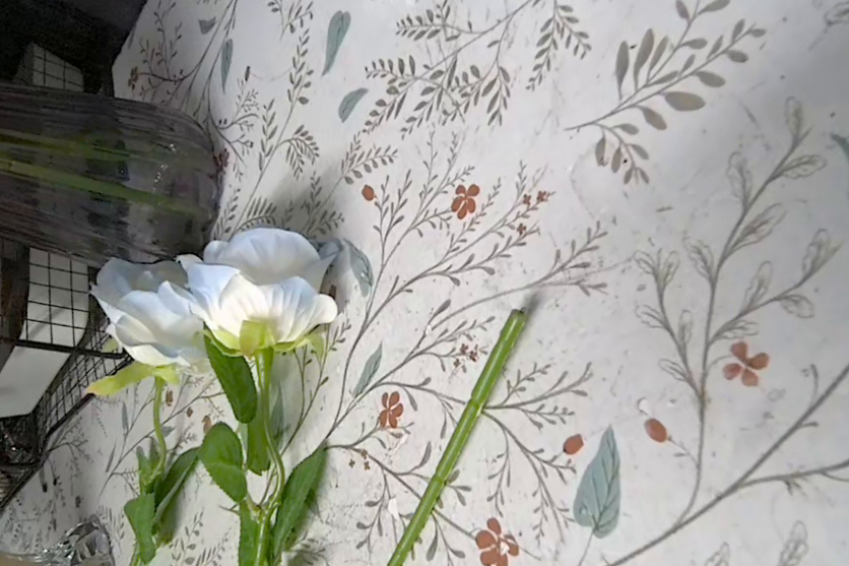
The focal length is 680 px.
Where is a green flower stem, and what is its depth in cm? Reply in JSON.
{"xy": [513, 327], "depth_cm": 24.6}
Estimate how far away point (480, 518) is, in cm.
25.9
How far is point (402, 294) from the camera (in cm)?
30.1
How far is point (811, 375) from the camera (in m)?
0.182
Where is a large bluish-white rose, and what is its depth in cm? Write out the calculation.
Position in the image: (255, 276)
Endpoints: (197, 311), (326, 268)
Span in pixels = √((326 − 197)² + (311 − 268)²) = 136 px
Physical span ≈ 6.2 cm
Distance from the camera = focal length × physical span / span in pixels = 680 × 6.2 / 136 = 31.0 cm
